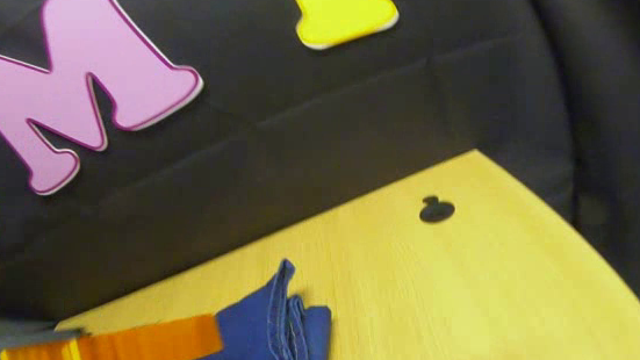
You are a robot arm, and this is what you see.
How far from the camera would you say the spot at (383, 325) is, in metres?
0.388 metres
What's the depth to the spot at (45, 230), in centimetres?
56.8 centimetres
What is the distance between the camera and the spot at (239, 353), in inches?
14.4 inches
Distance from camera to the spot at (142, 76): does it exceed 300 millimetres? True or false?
true
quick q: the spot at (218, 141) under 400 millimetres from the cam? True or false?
false
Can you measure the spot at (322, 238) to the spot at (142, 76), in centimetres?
41.5 centimetres
